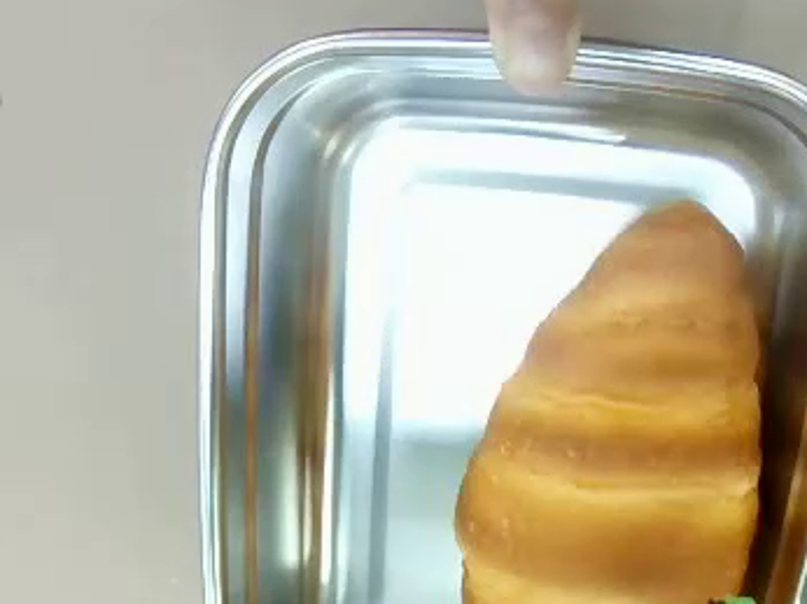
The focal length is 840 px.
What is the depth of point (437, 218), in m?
0.203
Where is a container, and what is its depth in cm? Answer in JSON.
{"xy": [229, 404], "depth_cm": 17.2}
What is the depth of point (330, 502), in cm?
22.7
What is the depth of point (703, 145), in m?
0.179
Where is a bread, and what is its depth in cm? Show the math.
Location: (619, 488)
Opposite edges: (489, 422), (750, 552)
Apparent span = √((750 − 489)² + (552 − 422)²) = 292 px
Physical span ≈ 6.5 cm
Distance from the camera = focal length × physical span ÷ apparent span = 840 × 6.5 ÷ 292 = 18.7 cm
